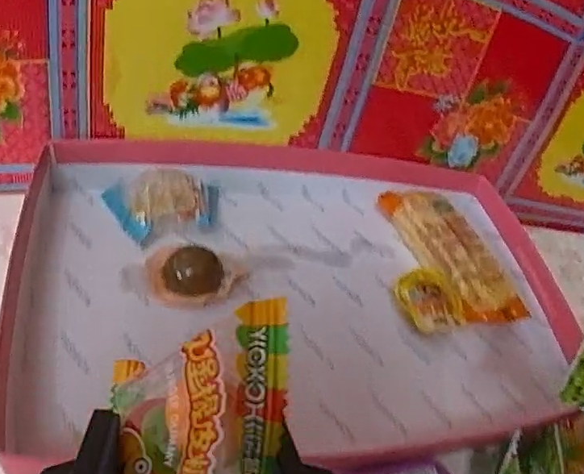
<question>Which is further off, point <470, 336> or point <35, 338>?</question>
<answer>point <470, 336></answer>
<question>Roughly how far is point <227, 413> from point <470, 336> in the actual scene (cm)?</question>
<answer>approximately 20.0 centimetres</answer>
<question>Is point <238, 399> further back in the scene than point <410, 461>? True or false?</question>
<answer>false</answer>
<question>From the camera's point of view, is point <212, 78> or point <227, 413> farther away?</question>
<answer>point <212, 78></answer>
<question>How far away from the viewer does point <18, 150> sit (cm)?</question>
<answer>approximately 23.3 centimetres</answer>
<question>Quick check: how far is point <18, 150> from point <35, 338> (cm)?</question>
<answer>approximately 11.1 centimetres</answer>
